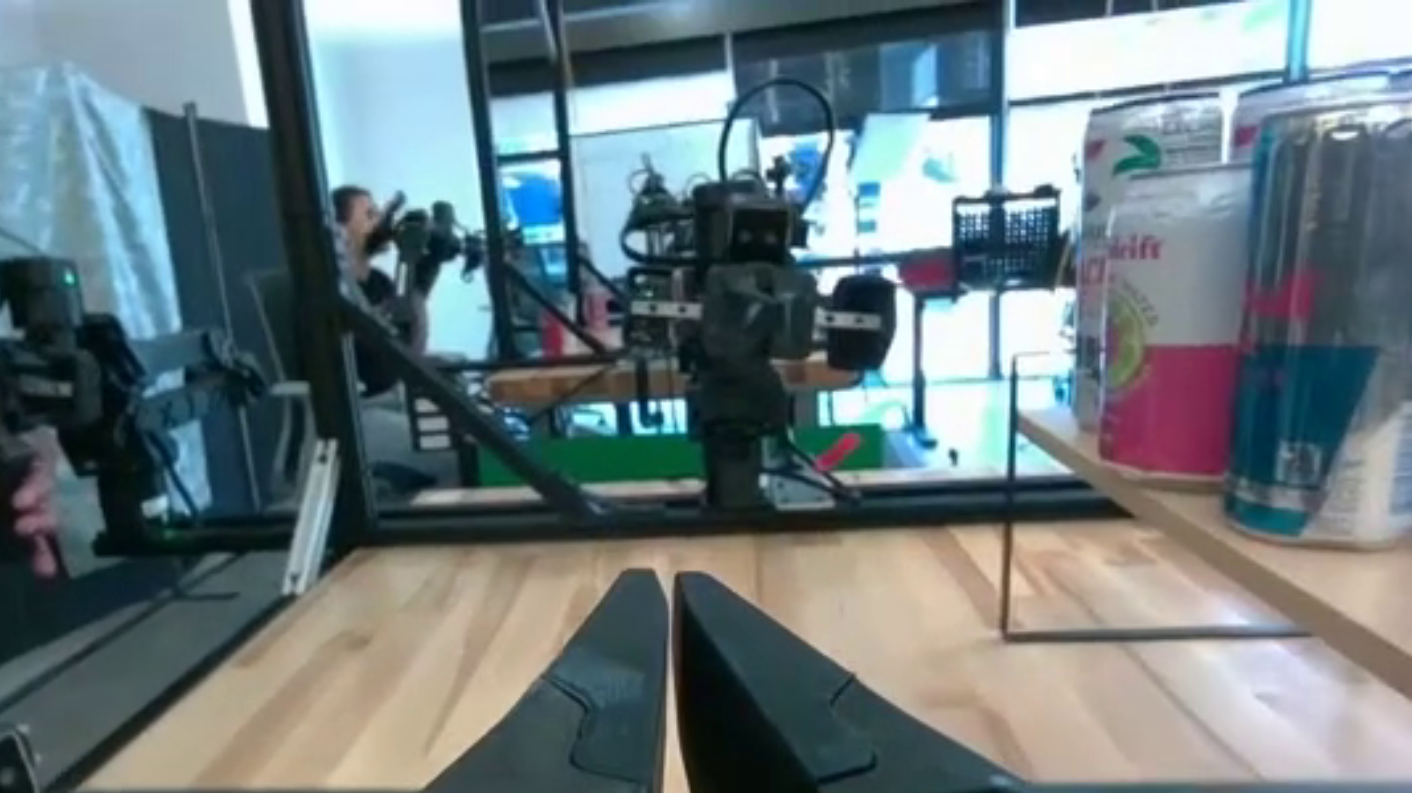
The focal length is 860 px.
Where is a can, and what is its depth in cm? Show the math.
Pixel: (1341, 352)
Opposite edges: (1325, 542), (1363, 105)
Span in the image = sqrt((1363 - 1325)^2 + (542 - 105)^2) = 439 px
Real span: about 13.0 cm
Depth = focal length * real span / span in the image = 860 * 13.0 / 439 = 25.5 cm
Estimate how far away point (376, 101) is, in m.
3.757
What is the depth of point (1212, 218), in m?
0.306
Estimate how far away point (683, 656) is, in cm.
9.1
